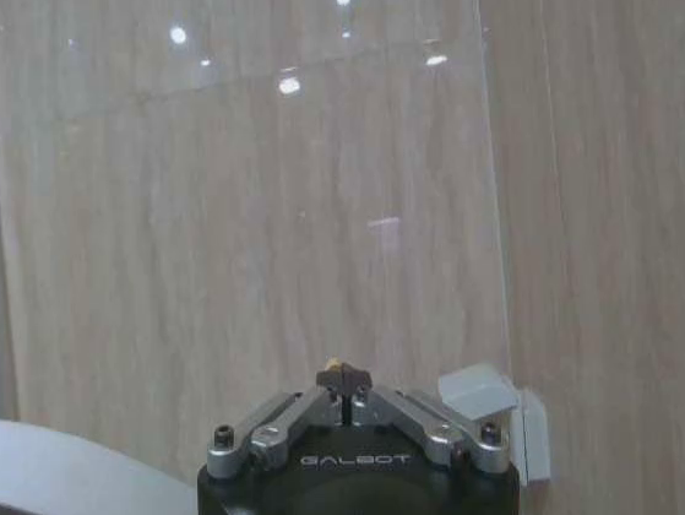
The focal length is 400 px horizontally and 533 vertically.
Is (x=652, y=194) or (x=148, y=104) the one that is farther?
(x=148, y=104)

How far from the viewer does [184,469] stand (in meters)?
0.748

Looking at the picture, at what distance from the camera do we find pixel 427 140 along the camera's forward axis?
0.731 metres

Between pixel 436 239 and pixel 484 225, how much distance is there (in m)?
0.085

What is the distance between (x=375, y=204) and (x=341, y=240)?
0.081m

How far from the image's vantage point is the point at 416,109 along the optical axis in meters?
0.735

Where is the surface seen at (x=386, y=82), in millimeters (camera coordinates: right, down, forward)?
(82, -244, 742)

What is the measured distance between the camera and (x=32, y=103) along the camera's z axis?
806 mm

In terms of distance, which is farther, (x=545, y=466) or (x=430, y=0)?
(x=430, y=0)

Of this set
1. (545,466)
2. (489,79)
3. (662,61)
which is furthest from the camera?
(489,79)

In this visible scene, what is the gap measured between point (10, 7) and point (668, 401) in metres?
1.180

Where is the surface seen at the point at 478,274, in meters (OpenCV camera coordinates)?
(0.241, 0.021, 0.711)

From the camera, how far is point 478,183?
717mm

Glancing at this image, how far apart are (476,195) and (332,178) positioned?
0.852 feet

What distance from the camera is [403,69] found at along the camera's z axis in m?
0.739

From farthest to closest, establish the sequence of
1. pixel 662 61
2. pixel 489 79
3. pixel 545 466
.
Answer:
pixel 489 79, pixel 545 466, pixel 662 61

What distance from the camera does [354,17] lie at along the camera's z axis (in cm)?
74.8

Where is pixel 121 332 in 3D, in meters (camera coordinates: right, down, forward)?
(-0.439, 0.112, 0.775)

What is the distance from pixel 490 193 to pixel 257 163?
1.415 ft

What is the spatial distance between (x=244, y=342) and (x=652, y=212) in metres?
0.624

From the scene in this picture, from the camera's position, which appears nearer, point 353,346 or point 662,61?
point 662,61

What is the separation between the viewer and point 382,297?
73.2cm

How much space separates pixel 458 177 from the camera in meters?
0.722
